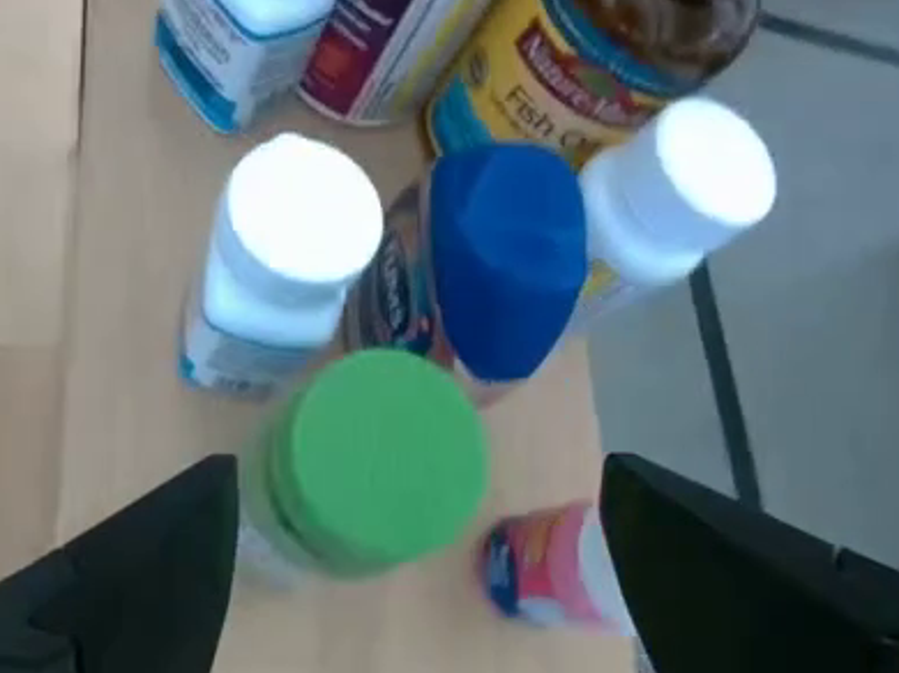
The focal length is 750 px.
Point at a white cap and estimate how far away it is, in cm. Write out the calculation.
Location: (300, 227)
Edges: (263, 294), (336, 148)
Apparent size = √((336 − 263)² + (294 − 148)²) = 163 px
Real size ≈ 4.1 cm
Distance from the camera = focal length × real size / apparent size = 750 × 4.1 / 163 = 18.9 cm
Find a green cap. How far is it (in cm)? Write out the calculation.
Location: (376, 443)
Edges: (279, 509), (473, 412)
Apparent size = √((473 − 279)² + (509 − 412)²) = 217 px
Real size ≈ 4.4 cm
Distance from the camera = focal length × real size / apparent size = 750 × 4.4 / 217 = 15.2 cm
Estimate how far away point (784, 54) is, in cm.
207.9
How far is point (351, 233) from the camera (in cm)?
18.0
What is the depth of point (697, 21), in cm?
21.5
